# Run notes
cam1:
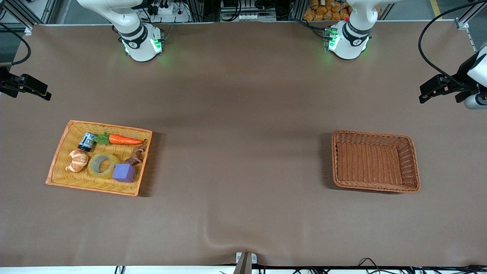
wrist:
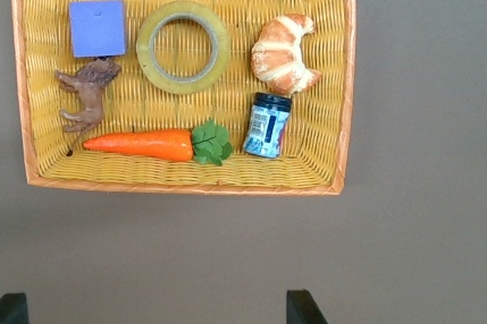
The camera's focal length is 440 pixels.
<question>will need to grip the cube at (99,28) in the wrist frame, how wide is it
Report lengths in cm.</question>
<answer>Approx. 6.2 centimetres</answer>
